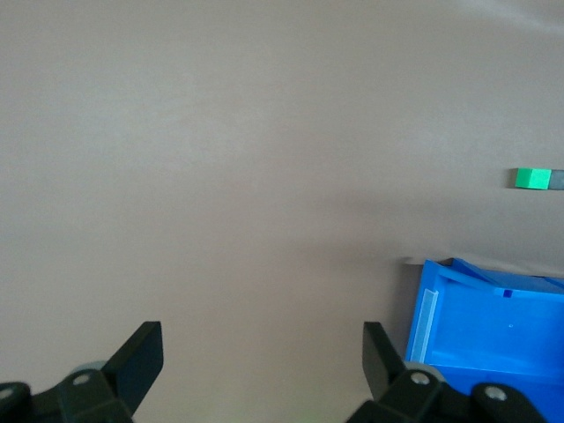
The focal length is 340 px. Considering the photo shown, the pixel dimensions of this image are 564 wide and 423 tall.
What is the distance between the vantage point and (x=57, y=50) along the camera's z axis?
566mm

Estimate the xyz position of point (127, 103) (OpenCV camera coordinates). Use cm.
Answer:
(-27.0, -19.2, 58.3)

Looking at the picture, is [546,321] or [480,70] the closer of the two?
[480,70]

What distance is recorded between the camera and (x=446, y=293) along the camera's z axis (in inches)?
25.46

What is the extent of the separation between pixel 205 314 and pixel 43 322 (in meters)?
0.313

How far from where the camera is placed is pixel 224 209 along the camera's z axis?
0.616m

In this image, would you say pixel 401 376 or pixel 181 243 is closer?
pixel 401 376

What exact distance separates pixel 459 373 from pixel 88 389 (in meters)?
0.737

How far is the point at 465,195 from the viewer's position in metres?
0.617

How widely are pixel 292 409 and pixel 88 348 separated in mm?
420

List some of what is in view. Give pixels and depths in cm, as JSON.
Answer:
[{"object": "green cube", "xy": [530, 178], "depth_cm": 57.2}]

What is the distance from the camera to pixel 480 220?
62.5 cm

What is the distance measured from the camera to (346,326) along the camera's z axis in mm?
658

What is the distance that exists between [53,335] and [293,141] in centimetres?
59.1

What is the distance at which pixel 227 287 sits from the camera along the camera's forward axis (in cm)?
64.1

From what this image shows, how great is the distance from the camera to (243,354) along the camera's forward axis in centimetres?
66.5

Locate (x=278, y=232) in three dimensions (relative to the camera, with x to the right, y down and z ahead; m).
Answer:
(-0.010, 0.031, 0.624)

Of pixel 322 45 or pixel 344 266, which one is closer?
pixel 322 45
